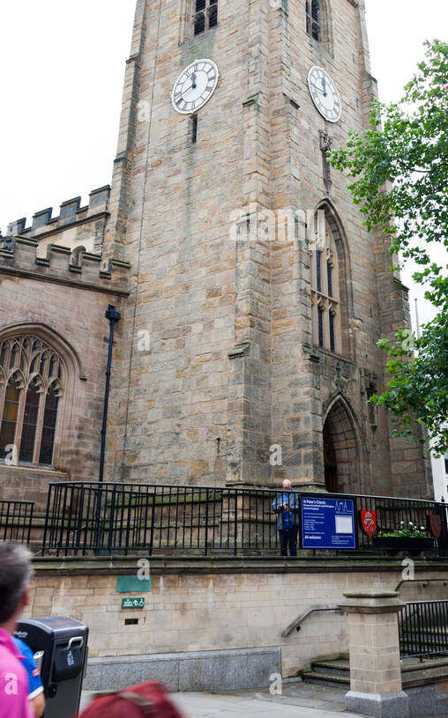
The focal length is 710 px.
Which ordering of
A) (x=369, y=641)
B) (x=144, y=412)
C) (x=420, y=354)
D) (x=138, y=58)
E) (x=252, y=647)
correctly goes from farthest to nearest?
1. (x=138, y=58)
2. (x=144, y=412)
3. (x=420, y=354)
4. (x=252, y=647)
5. (x=369, y=641)

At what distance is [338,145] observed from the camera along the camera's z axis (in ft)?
76.9

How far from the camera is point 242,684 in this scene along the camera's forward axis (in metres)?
12.4

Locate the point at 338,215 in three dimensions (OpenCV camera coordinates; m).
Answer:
(3.70, -4.66, 22.63)

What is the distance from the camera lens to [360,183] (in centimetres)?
1864

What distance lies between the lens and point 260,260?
19556 millimetres

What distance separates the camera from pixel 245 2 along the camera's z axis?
74.8 ft

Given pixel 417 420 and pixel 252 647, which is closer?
pixel 252 647

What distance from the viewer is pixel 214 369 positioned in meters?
19.7

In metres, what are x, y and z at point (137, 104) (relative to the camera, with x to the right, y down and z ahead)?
(-3.18, -9.25, 25.30)

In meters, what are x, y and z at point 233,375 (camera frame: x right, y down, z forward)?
(0.25, 0.40, 18.42)

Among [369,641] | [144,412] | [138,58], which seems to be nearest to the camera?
[369,641]

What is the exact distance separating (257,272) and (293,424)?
4.18 m

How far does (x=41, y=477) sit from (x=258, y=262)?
26.2 feet

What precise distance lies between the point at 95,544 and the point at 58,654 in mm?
6651

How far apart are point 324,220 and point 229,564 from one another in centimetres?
1280

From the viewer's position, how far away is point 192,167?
22383 mm

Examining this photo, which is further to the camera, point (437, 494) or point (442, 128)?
point (437, 494)

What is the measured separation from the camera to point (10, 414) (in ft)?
63.7

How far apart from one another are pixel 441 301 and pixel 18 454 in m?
11.4

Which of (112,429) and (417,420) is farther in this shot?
(112,429)

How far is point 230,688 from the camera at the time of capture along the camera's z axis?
40.3 feet

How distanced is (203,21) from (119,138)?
5.38 meters
